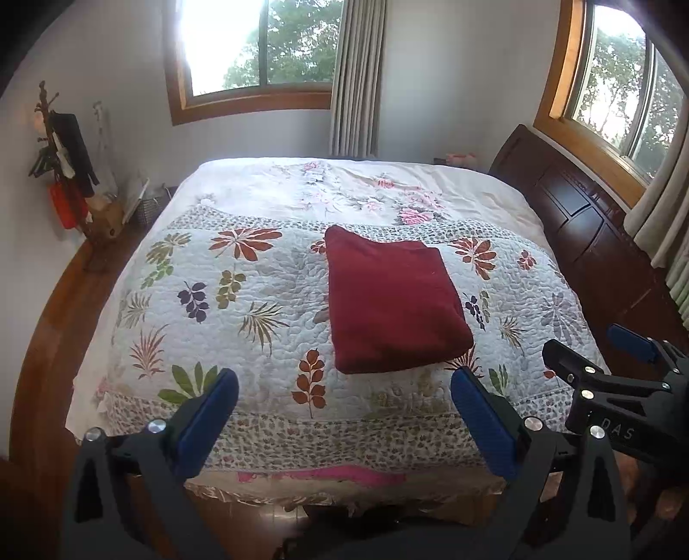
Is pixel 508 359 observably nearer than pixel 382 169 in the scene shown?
Yes

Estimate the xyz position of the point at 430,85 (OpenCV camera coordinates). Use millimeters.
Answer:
(762, -1839, 1705)

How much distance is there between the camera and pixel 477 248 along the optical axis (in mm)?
911

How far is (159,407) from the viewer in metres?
0.496

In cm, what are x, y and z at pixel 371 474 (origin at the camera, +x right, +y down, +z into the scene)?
(8.1, 51.3, 64.0)

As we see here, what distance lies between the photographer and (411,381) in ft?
1.968

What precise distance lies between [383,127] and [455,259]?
1860 mm

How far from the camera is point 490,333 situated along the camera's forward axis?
0.712 metres

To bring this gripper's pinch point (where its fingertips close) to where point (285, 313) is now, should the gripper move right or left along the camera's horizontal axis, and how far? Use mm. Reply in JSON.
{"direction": "left", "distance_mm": 153}

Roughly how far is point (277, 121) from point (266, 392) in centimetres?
239.9

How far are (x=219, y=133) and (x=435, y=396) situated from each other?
2.747m

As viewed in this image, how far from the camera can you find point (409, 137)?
213.7 centimetres

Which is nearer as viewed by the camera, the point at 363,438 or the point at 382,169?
the point at 363,438

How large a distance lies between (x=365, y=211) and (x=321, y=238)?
600 millimetres

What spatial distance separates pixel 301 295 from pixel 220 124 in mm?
2324

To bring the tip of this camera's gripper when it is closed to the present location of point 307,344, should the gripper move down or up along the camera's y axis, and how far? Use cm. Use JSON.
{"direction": "down", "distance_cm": 8.5}

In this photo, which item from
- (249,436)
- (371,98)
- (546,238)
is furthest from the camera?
(371,98)

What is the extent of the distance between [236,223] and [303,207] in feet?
1.906

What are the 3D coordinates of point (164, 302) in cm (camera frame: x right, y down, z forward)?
(-48.5, 1.9, 60.5)

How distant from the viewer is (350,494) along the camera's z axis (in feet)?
2.307

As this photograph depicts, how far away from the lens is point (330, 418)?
1.899 ft

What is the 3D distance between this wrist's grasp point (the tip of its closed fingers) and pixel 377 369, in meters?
0.460

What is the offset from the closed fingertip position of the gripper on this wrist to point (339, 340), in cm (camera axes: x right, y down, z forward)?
(-0.8, 6.3, 44.8)

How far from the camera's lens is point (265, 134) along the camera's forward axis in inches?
83.89

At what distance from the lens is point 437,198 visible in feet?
4.673

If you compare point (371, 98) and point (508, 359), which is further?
point (371, 98)

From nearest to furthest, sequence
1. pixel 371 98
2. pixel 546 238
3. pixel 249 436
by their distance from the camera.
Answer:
pixel 249 436
pixel 546 238
pixel 371 98
